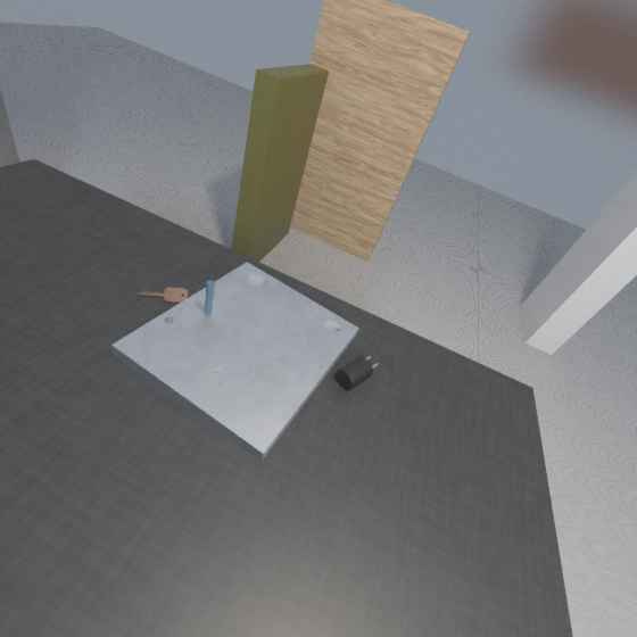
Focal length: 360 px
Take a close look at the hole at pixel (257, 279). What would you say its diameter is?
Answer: roughly 0.03 m
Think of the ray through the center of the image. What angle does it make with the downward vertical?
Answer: roughly 50°
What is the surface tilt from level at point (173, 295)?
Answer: roughly 1°
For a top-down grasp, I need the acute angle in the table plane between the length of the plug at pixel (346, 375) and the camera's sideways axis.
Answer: roughly 42°
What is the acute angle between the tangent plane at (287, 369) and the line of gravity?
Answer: roughly 89°
